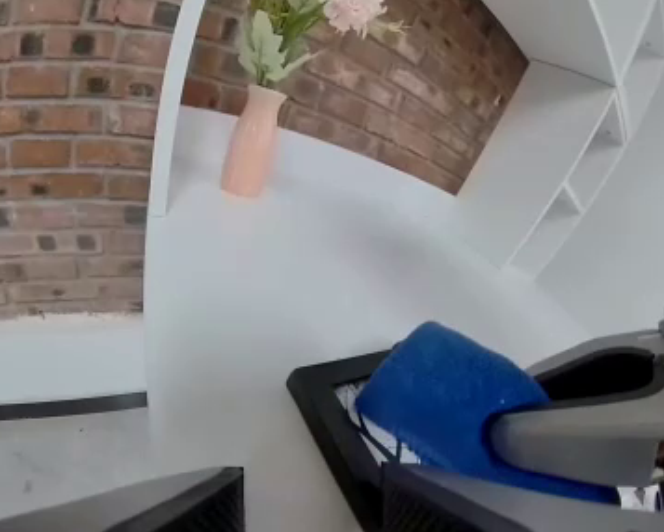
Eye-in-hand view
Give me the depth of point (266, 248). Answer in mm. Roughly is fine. Approximately 254 mm.
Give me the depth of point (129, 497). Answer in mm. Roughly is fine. Approximately 53 mm.
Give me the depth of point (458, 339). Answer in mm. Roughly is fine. Approximately 136 mm.
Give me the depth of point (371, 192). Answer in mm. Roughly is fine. Approximately 619 mm.
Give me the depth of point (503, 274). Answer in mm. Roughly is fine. Approximately 592 mm.
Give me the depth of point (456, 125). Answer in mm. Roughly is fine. Approximately 723 mm.
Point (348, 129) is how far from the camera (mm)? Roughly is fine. I'd say 605 mm.
